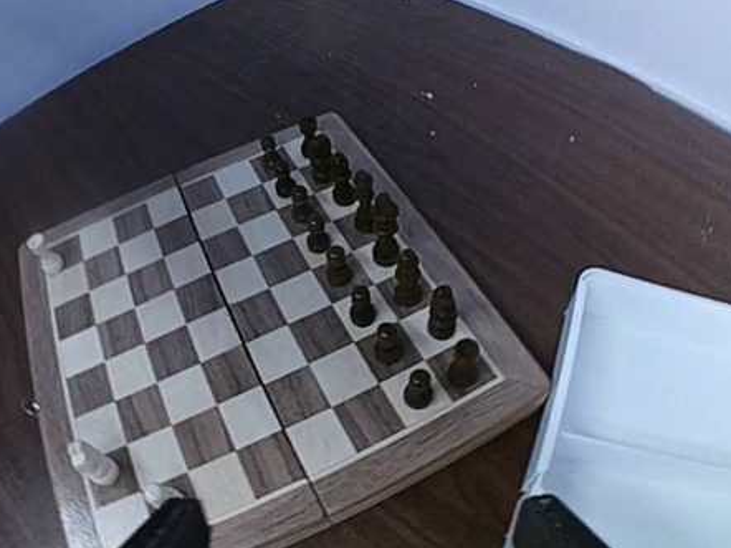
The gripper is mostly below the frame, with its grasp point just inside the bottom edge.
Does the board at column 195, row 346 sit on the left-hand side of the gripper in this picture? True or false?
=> True.
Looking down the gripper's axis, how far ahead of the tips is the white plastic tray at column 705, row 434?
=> 14.5 centimeters.
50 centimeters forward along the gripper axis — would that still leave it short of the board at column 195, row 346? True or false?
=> False.
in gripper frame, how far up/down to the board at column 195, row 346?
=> 11.0 centimeters down.
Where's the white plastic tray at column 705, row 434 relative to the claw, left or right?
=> Right.
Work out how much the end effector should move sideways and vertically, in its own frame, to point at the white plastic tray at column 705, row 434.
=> 21.3 centimeters to the right, then 13.9 centimeters down.
